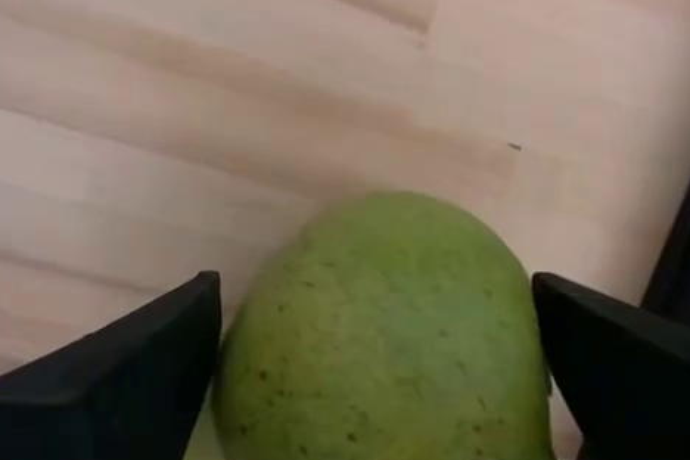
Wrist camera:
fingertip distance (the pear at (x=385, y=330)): 3.2 centimeters
